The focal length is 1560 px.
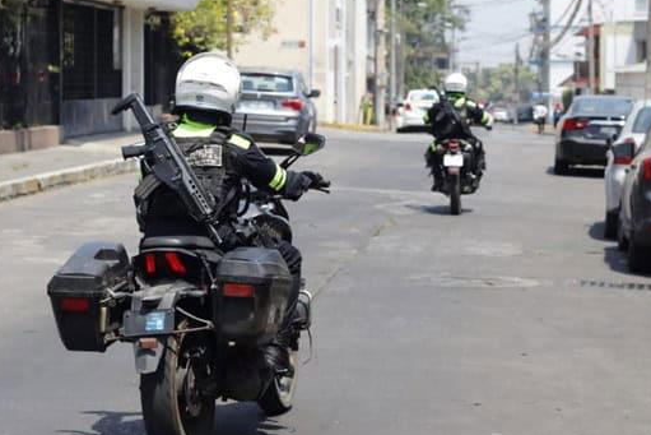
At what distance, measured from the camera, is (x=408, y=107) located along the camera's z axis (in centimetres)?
5055

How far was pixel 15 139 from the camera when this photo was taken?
27.3 m

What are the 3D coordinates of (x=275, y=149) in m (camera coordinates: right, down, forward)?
(-0.97, -1.32, 30.57)

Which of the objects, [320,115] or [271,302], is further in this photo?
[320,115]

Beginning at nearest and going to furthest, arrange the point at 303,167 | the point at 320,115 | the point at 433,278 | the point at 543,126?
the point at 433,278 → the point at 303,167 → the point at 320,115 → the point at 543,126

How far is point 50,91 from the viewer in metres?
30.1

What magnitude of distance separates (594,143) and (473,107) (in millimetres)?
9340

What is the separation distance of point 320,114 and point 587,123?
28095mm

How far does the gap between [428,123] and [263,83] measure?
423 inches

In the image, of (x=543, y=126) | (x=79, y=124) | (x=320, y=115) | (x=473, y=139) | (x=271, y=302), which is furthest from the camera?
(x=543, y=126)

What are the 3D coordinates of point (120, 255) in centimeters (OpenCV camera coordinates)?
(-90, 17, 685)

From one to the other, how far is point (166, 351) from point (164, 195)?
788mm

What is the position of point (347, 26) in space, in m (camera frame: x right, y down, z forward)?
(0.96, -8.49, 69.41)

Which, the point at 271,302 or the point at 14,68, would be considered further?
the point at 14,68

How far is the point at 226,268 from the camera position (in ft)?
21.4

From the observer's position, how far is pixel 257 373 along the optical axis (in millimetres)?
6955

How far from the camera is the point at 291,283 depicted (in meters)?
6.85

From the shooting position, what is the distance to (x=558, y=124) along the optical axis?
1172 inches

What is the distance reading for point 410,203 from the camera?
824 inches

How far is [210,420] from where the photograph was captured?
6920 mm

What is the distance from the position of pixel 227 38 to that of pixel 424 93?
10.9m

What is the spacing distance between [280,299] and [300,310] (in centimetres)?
82
